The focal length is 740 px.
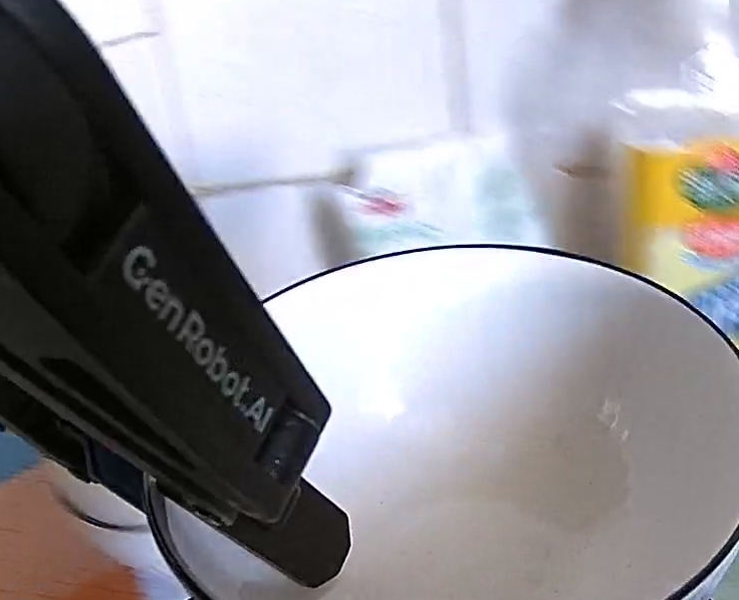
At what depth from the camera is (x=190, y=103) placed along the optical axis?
37.3 cm

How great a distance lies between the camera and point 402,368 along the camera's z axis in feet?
0.559

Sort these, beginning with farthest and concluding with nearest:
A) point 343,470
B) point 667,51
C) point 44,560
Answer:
point 44,560 → point 667,51 → point 343,470

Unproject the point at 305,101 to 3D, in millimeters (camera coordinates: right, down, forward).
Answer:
(-31, -96, 359)

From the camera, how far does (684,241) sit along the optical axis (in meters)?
0.275

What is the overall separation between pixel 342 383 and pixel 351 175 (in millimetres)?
196

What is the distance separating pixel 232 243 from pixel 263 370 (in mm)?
307

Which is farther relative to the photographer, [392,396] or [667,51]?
[667,51]

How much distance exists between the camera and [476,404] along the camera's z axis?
16.9 centimetres

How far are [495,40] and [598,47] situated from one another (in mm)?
45

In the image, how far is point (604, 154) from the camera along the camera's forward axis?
0.332m

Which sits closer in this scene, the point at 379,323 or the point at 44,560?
the point at 379,323

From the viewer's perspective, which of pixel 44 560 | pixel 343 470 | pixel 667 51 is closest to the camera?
pixel 343 470

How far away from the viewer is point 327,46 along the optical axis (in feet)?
1.130

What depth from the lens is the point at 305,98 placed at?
358 mm

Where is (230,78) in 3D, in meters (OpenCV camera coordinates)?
(-0.069, -0.110, 0.362)

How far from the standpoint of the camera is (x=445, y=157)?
344 millimetres

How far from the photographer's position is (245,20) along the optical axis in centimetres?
34.7

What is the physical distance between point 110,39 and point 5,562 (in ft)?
0.874

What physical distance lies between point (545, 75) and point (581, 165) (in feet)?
0.147

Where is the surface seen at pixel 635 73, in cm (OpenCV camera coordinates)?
(11.3, -10.3, 31.2)

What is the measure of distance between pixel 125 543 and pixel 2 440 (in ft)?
0.503
